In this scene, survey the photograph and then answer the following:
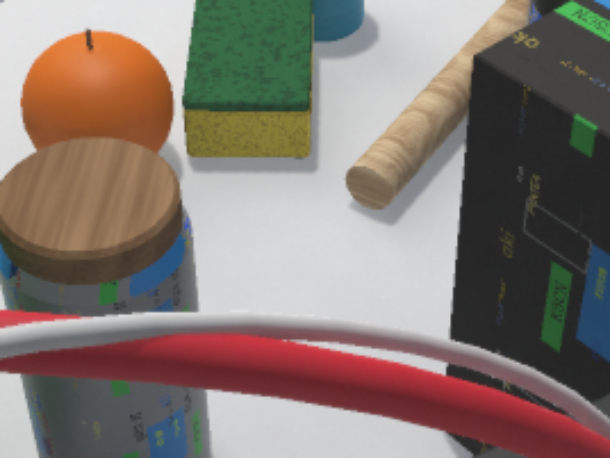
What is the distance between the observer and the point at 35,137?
673mm

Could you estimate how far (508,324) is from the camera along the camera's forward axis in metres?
0.511

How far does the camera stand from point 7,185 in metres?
0.482

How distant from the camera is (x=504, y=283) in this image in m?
0.502

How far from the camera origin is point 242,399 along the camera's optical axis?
59.6 centimetres

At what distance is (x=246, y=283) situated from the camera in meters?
0.647

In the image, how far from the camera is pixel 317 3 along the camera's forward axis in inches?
30.24

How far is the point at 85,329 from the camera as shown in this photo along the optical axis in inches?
9.72

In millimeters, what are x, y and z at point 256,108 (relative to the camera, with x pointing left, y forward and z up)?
(23, 690, 57)
